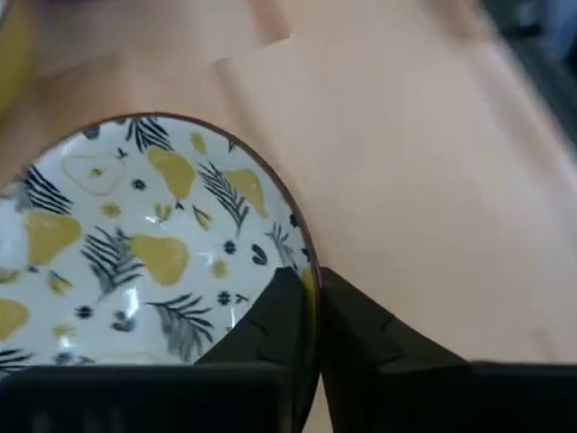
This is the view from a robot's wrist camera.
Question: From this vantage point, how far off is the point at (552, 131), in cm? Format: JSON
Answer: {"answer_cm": 19.9}

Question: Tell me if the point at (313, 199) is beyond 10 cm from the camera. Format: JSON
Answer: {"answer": true}

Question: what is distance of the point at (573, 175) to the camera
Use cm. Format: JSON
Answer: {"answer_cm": 19.3}

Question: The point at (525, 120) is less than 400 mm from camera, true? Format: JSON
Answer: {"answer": true}

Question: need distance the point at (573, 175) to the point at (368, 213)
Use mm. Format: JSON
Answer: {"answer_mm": 104}

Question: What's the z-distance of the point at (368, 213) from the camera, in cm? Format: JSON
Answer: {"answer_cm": 18.4}

